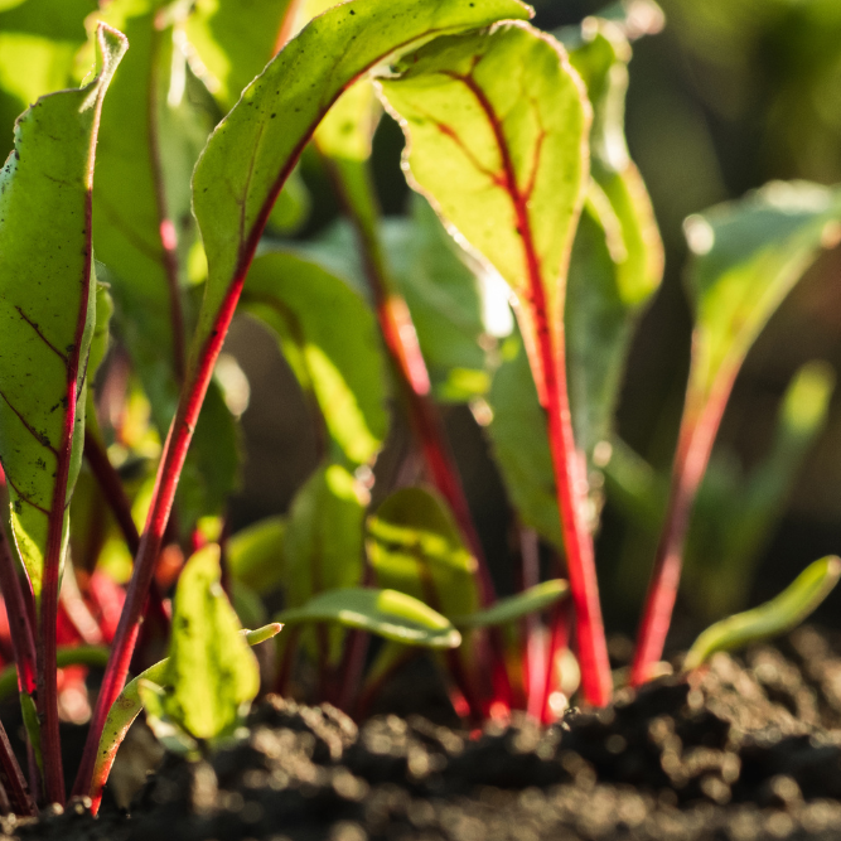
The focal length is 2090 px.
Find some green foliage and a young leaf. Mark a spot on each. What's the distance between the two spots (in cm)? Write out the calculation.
Green foliage: pixel (42, 308), depth ≈ 32.0 cm
Young leaf: pixel (251, 194), depth ≈ 33.0 cm
Offset across the image ≈ 3.7 cm
Depth offset = 33.0 − 32.0 = 1.0 cm
Straight-line distance = √(offset across the image² + depth offset²) = √(3.7² + 1.0²) = 3.8 cm
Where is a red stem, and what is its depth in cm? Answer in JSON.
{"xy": [557, 423], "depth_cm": 37.4}
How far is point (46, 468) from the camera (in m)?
0.331
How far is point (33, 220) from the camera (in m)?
0.314
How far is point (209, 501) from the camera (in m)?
0.389
